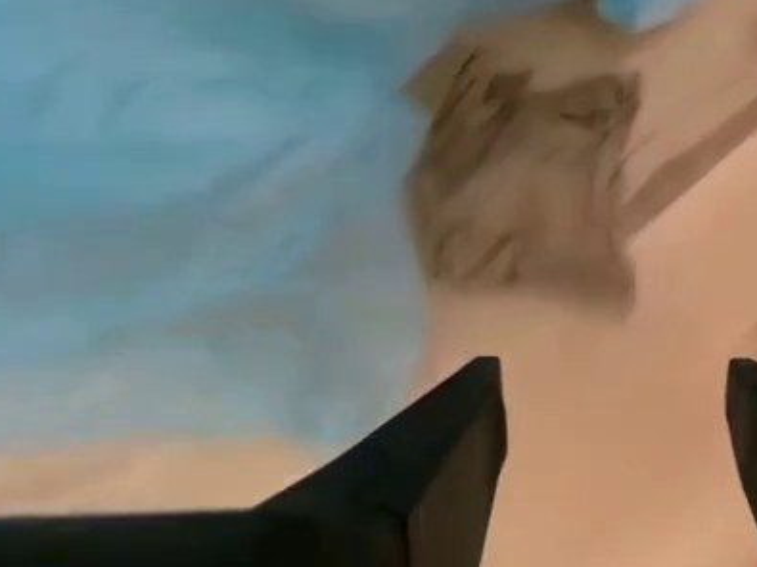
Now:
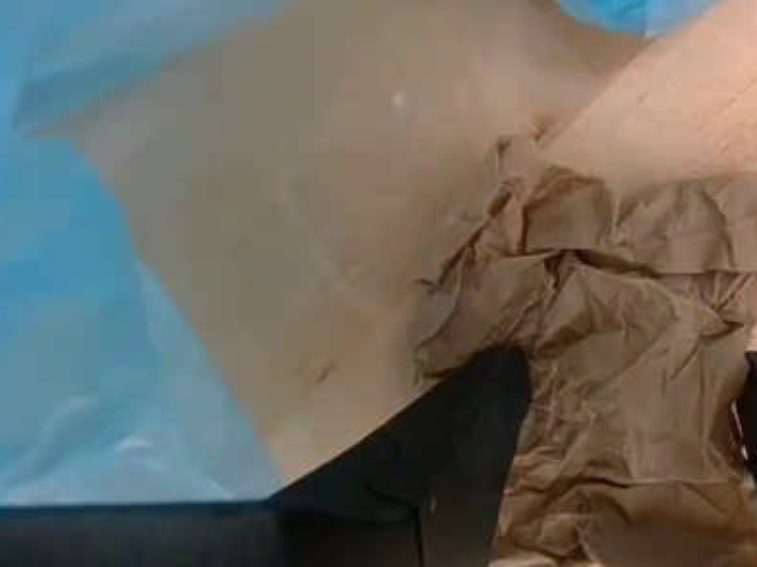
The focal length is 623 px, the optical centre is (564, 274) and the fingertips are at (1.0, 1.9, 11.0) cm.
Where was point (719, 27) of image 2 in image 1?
[673, 45]
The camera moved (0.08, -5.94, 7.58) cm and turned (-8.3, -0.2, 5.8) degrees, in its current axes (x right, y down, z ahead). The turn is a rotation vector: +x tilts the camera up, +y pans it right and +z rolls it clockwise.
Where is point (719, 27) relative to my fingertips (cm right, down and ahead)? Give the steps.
In image 1: (673, 45)
Lens distortion: small
Corrected for the turn = (673, 45) rotated by (8.3, 0.2, -5.8) degrees = (653, -75)
Shift in y = -75 − 27 = -102 px
Pixels from centre = -75 − 274 = -349 px
Depth = (focal length × move down − pixels from centre × move ahead) ÷ shift = (623 × (-5.94) − (-349) × 7.58) ÷ (-102) = (-3700.62 − (-2645.42)) ÷ (-102) = -1055.2 ÷ (-102) = 10.3 cm
Right of the camera = (x − centre x) × depth ÷ focal length = (719 − 564) × 10.3 ÷ 623 = 2.6 cm
Down from the camera = (y − centre y) × depth ÷ focal length = (27 − 274) × 10.3 ÷ 623 = -4.1 cm
Offset = (right, down, depth) − fingertips = (2.6, -4.1, 10.3) − (1.0, 1.9, 11.0) = (1.6, -6.0, -0.7) cm
If I closed now, would that point be between the fingertips? no
